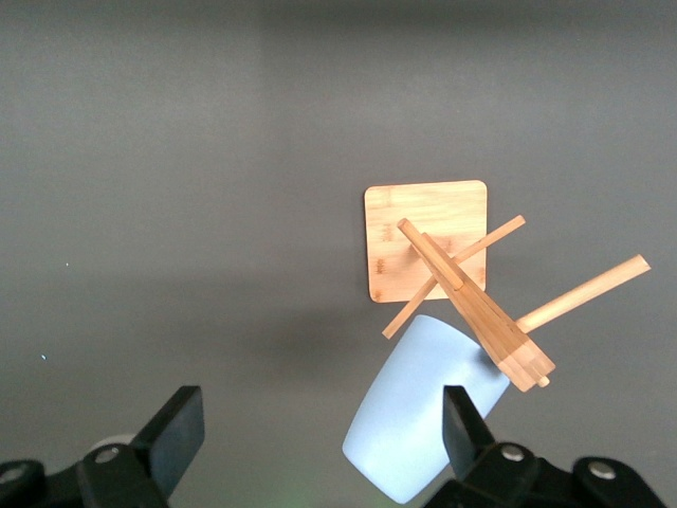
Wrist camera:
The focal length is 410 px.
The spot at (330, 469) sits 0.650 m from the camera.
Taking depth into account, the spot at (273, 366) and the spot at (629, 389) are 0.542 m apart.
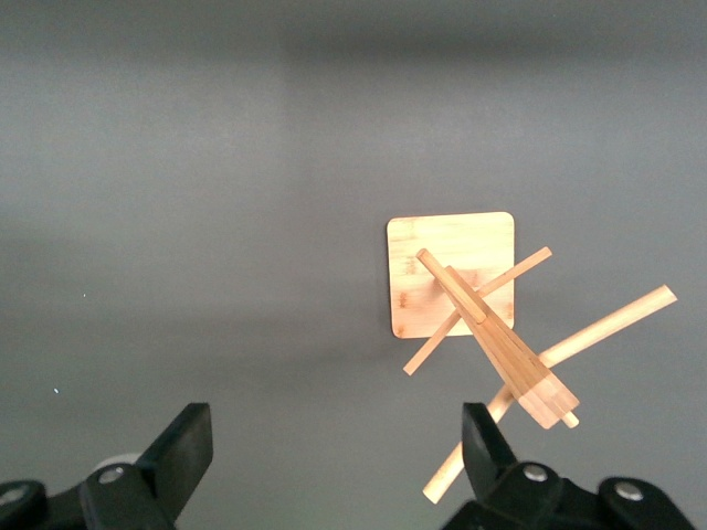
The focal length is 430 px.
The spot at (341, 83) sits 0.532 m from the camera.
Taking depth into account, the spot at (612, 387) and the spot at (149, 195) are 0.682 m apart.
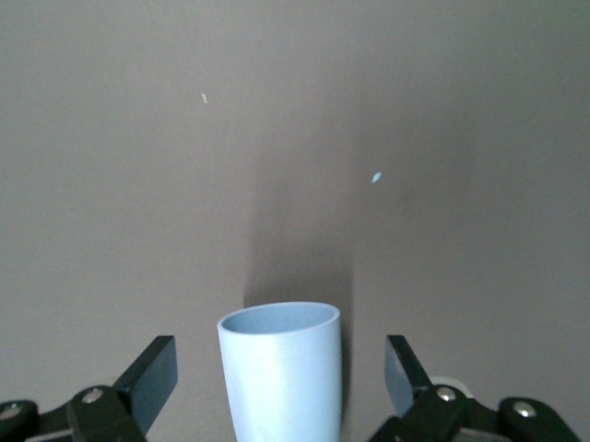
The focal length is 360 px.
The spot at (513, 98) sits 0.300 m from the camera.
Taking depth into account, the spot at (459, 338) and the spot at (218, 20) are 0.320 m apart.
